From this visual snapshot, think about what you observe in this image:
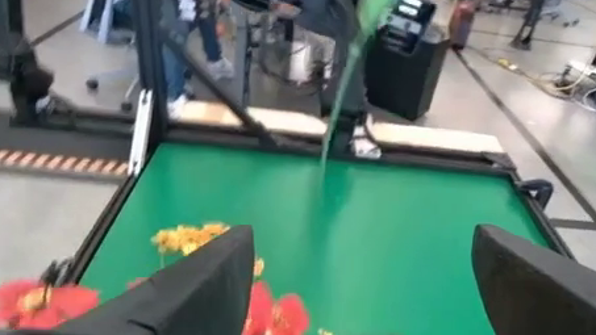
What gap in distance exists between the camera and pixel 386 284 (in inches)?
24.32

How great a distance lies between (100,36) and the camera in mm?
2403

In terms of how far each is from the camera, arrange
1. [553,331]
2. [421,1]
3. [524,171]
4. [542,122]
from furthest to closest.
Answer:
[542,122] > [524,171] > [421,1] > [553,331]

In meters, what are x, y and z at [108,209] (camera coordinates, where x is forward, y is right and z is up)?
(0.693, -0.299, -0.067)

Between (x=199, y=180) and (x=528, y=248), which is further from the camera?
(x=199, y=180)

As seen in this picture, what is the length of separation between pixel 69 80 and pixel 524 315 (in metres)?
3.274

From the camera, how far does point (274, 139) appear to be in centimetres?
86.6

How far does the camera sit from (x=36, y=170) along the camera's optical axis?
2098mm

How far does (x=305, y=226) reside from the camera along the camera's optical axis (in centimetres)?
70.7

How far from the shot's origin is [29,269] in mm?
1604

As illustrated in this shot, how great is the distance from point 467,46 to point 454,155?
4.381m

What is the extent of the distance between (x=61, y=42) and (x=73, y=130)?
3.042 meters

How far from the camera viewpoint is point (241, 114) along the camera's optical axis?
32.94 inches

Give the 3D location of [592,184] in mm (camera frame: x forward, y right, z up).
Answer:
(2582, 1881, -109)

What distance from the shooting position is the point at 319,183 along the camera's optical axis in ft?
2.674

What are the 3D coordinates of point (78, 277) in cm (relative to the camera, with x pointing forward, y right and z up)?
(57.8, -29.0, -14.7)

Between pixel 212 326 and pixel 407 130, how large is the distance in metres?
0.971

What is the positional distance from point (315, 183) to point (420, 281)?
0.916ft

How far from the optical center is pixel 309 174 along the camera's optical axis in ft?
2.745

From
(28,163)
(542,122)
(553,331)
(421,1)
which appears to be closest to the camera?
(553,331)

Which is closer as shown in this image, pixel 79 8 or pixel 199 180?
pixel 199 180

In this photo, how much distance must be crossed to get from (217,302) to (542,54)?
5.635 meters

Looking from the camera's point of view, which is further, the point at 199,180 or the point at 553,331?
the point at 199,180
